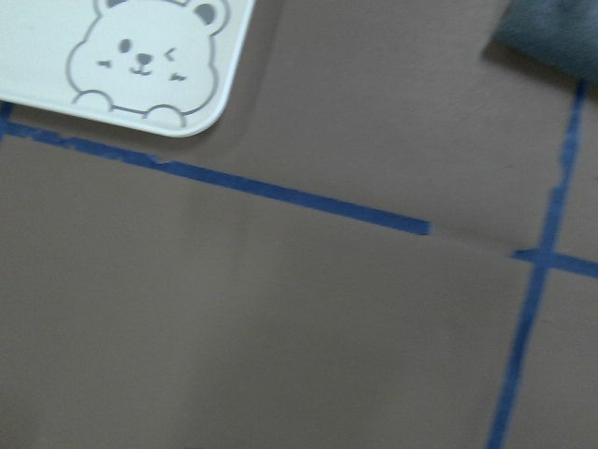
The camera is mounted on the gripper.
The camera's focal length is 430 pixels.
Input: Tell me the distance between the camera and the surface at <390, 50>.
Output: 11.8 in
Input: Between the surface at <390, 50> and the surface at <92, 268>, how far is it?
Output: 10.2 in
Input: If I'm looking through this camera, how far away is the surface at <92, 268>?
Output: 12.1 in
